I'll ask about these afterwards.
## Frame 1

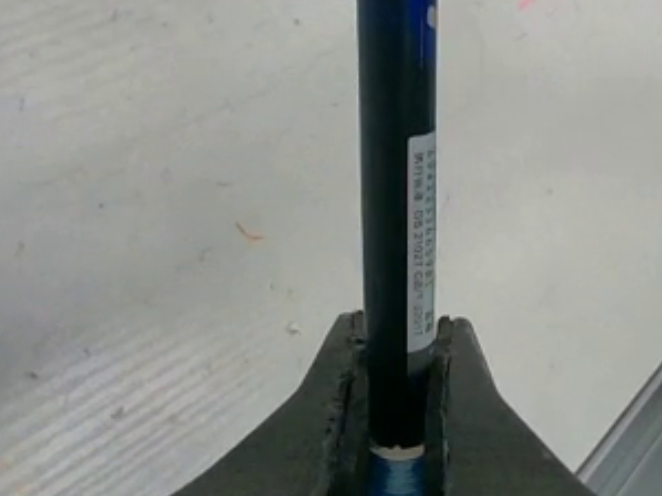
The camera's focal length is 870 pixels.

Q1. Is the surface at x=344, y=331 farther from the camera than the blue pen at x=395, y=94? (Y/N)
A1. Y

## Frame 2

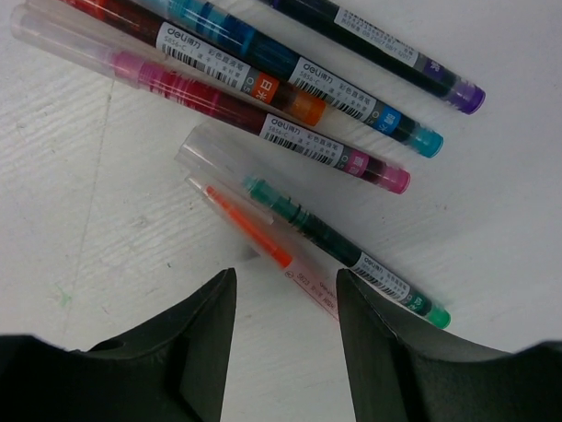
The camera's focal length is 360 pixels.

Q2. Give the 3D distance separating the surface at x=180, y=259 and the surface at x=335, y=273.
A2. 2.7 inches

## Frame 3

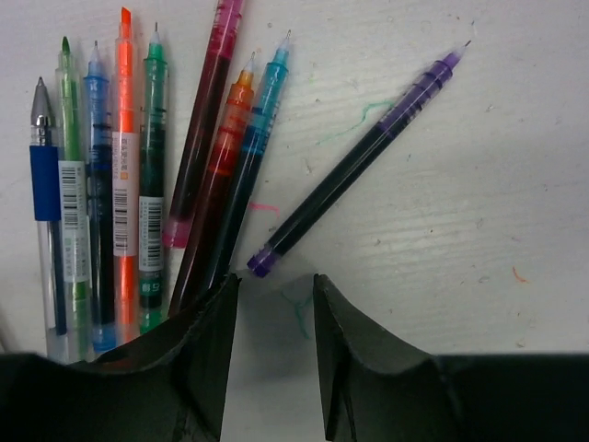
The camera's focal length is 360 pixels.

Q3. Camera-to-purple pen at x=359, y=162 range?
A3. 5.6 inches

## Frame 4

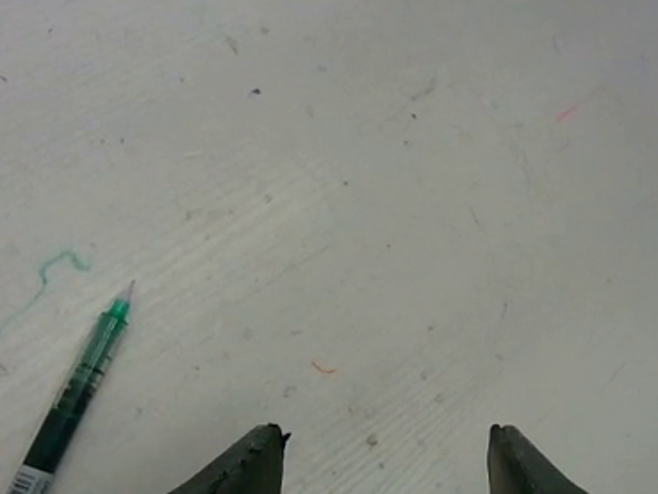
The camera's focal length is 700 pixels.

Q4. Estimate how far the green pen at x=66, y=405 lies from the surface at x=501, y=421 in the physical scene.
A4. 6.2 inches

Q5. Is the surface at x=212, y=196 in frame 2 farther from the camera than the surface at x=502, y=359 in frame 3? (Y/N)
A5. Y

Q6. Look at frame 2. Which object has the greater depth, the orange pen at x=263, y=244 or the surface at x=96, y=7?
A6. The orange pen at x=263, y=244

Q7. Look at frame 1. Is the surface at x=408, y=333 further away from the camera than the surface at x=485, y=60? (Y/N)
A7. N

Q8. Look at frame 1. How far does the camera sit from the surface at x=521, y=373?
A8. 12.8 inches

